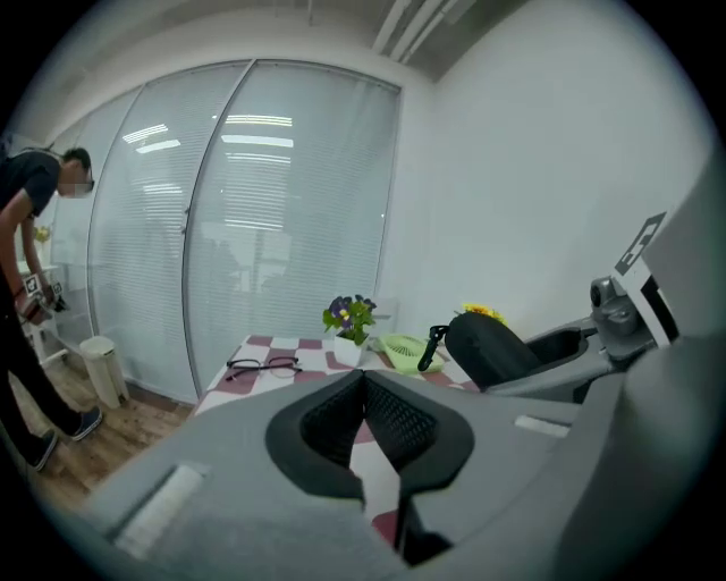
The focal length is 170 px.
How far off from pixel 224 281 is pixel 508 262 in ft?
4.080

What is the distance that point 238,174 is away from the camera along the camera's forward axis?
0.653 metres

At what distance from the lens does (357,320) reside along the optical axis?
33.7 centimetres

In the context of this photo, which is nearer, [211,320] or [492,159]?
[492,159]

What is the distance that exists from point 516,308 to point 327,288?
0.822 meters

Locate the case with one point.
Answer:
(489,346)

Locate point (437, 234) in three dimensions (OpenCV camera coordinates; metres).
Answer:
(0.417, -0.313, 0.889)

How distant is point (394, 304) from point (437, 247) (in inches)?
15.78

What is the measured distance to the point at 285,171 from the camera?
0.722 m

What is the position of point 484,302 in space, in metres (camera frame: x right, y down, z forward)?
(0.485, 0.049, 0.595)

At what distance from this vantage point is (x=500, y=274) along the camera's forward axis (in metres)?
0.536

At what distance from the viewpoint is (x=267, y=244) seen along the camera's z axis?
2.490 feet

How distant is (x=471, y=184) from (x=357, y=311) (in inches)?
32.23

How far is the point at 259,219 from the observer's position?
72.8 cm

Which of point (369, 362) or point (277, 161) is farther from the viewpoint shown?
point (277, 161)

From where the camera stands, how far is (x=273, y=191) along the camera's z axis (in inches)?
28.50

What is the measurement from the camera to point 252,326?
0.791 m

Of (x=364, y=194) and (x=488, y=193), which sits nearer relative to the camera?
(x=488, y=193)
